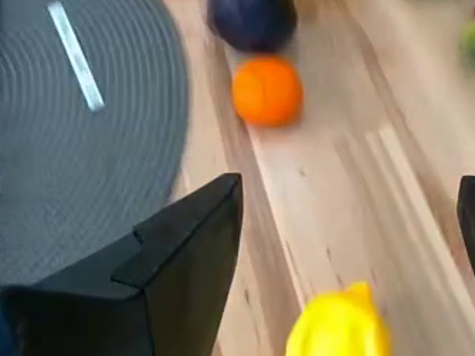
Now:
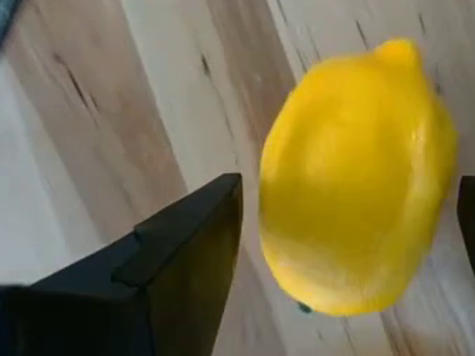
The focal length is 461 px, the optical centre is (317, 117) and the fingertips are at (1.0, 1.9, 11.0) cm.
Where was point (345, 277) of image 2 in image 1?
out of view
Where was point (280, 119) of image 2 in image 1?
[292, 333]
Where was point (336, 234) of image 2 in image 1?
out of view
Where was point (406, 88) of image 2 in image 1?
[363, 308]
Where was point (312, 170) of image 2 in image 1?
out of view
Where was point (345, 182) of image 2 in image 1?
out of view
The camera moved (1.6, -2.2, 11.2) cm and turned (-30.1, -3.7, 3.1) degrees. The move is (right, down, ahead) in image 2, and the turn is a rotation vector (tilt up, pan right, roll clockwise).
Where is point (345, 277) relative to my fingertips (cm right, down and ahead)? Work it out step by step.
Same point in image 1: out of view, so can't triangulate
Estimated depth ≈ 10.5 cm
Right of the camera = (x - centre x) · depth / focal length = (345 - 317) · 10.5 / 461 = 0.6 cm
Down from the camera = (y - centre y) · depth / focal length = (277 - 117) · 10.5 / 461 = 3.6 cm
From the fingertips = (right, down, depth) - fingertips = (0.6, 3.6, 10.5) - (1.0, 1.9, 11.0) = (-0.4, 1.7, -0.5) cm
Would the fingertips close on that exact spot? maybe
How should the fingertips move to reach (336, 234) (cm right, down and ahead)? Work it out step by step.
Same point in image 1: out of view, so can't triangulate
Estimated depth ≈ 10.4 cm
Right of the camera = (x - centre x) · depth / focal length = (336 - 317) · 10.4 / 461 = 0.4 cm
Down from the camera = (y - centre y) · depth / focal length = (234 - 117) · 10.4 / 461 = 2.6 cm
From the fingertips = (right, down, depth) - fingertips = (0.4, 2.6, 10.4) - (1.0, 1.9, 11.0) = (-0.6, 0.7, -0.6) cm
Would the fingertips close on that exact spot? yes
